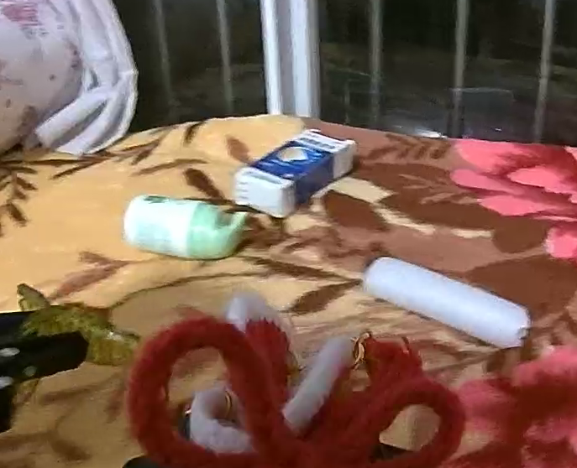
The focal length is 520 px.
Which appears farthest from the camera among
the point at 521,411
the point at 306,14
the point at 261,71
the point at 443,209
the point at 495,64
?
the point at 261,71

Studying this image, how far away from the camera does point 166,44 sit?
747 millimetres

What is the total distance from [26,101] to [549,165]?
0.617 metres

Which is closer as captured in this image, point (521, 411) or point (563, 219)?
point (521, 411)

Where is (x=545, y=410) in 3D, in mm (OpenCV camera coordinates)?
(149, 98, 259)

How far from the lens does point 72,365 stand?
22.2 cm

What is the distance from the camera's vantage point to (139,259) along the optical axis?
0.415 meters

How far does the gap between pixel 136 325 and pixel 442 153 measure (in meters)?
0.360

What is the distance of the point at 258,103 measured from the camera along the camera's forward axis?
29.39 inches

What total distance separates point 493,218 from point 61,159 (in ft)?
1.654

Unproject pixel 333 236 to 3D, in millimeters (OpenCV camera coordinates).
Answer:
(37, 2, 428)

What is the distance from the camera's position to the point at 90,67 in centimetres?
65.5

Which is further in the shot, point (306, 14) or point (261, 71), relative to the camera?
point (261, 71)

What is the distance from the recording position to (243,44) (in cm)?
70.6

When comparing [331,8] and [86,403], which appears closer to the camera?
[86,403]

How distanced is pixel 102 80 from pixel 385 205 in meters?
0.428

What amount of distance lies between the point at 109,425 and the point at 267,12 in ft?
1.478

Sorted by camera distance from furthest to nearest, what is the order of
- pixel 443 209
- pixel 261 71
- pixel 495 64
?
pixel 261 71
pixel 495 64
pixel 443 209

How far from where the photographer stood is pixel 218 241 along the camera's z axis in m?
0.397

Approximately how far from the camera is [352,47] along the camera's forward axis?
65.4 cm

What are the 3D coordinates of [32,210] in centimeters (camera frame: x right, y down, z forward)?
(-27.3, -3.1, 50.5)

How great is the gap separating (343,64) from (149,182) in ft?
1.032

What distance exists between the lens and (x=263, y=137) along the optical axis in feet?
1.802
